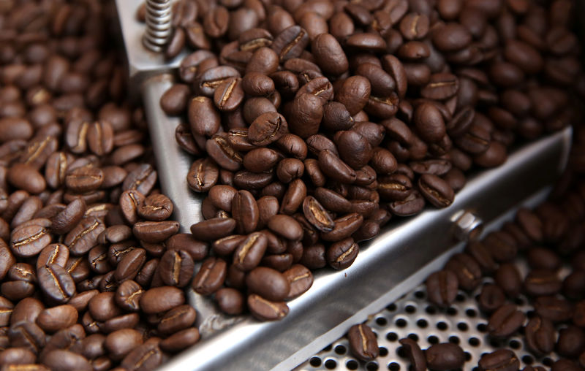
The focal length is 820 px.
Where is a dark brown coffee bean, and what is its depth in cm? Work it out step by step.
Position in the image: (155, 230)
Edges: (133, 232), (178, 228)
Span in the image = √((178 - 133)² + (232 - 228)²) = 45 px
True span ≈ 1.1 cm
Distance from the camera = focal length × true span / span in the image = 820 × 1.1 / 45 = 20.0 cm
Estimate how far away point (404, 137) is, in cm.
22.3
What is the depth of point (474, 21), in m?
0.248
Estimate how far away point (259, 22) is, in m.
0.245
